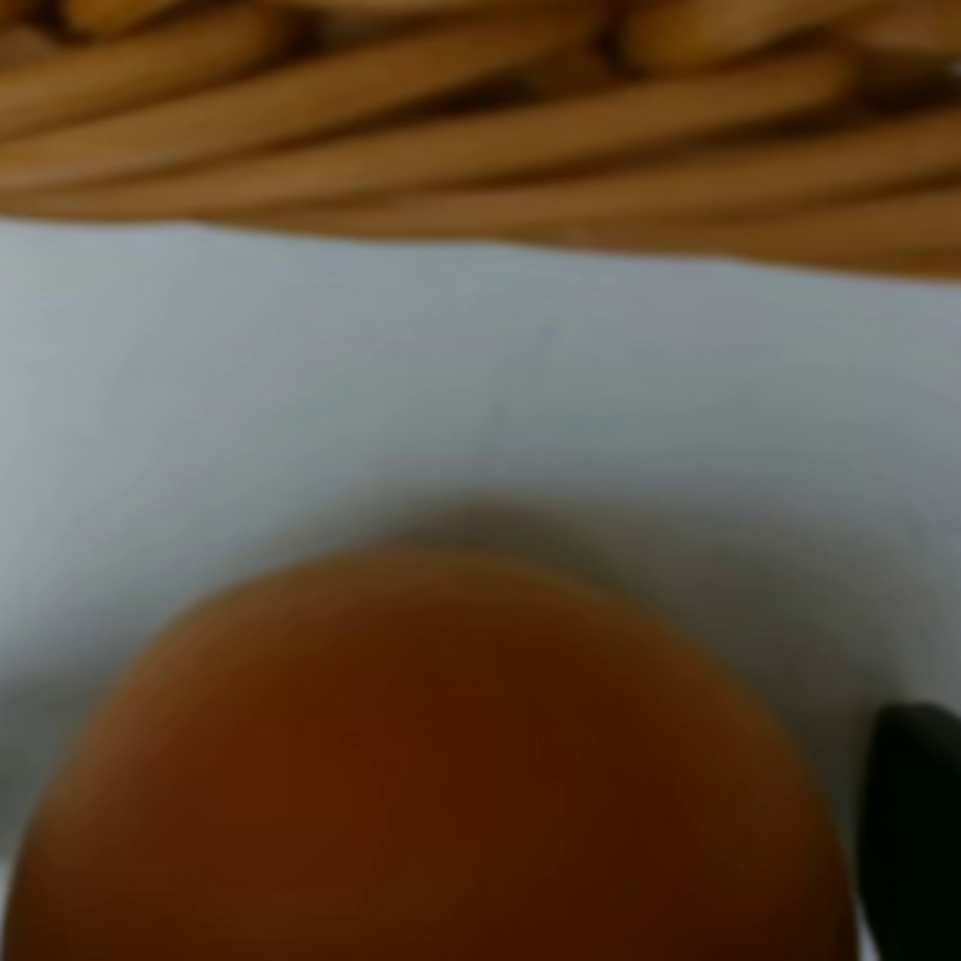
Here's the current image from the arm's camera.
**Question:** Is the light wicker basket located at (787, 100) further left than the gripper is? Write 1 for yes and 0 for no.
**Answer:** 0

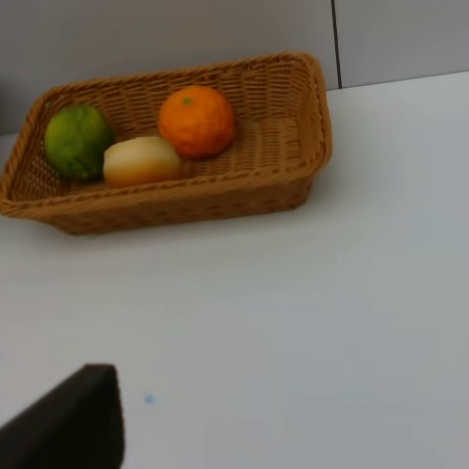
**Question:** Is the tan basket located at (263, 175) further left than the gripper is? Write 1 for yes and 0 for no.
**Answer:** 1

